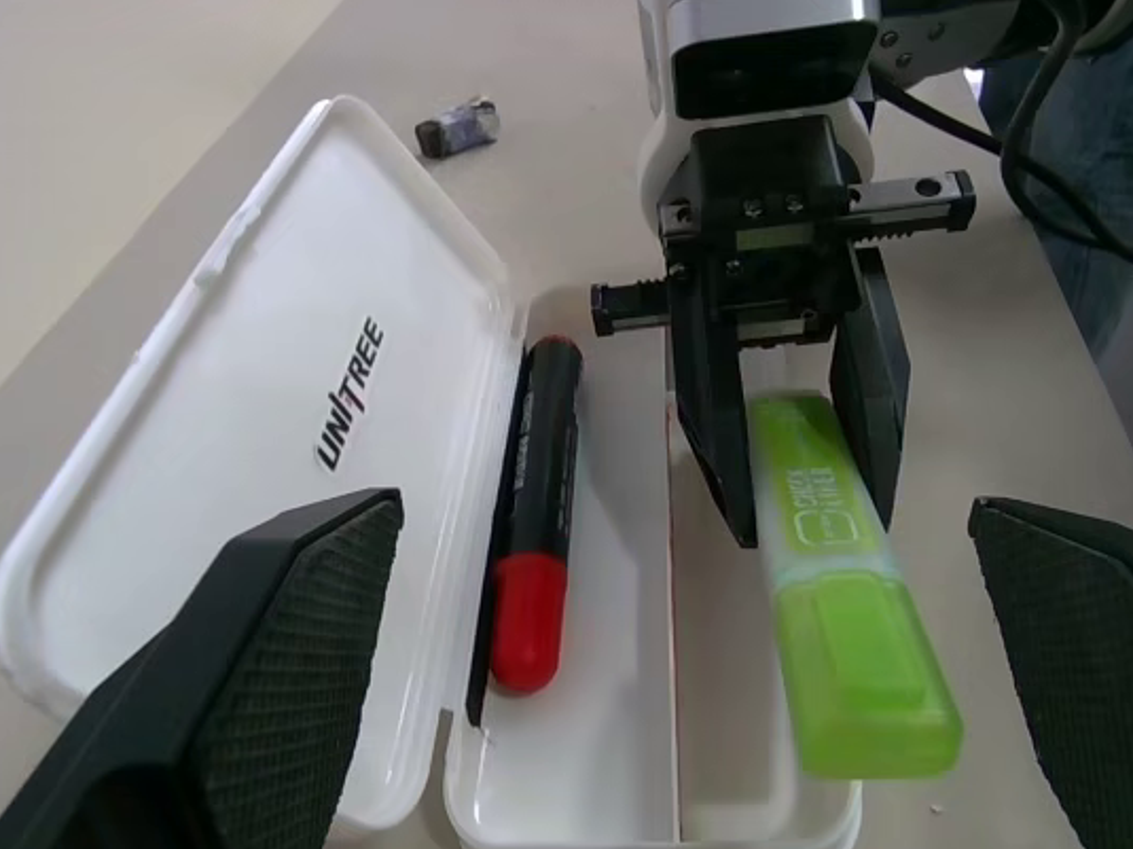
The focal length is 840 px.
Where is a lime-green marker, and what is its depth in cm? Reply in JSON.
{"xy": [871, 703], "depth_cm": 13.3}
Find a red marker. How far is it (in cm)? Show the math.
Position in the image: (532, 572)
Edge pixels: (511, 513), (570, 517)
Size in the image = √((570 − 511)² + (517 − 513)²) = 59 px
Actual size ≈ 1.6 cm
Distance from the camera = focal length × actual size ÷ size in the image = 840 × 1.6 ÷ 59 = 22.8 cm
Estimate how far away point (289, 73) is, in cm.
46.5
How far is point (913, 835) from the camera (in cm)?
16.7
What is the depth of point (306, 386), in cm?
18.8
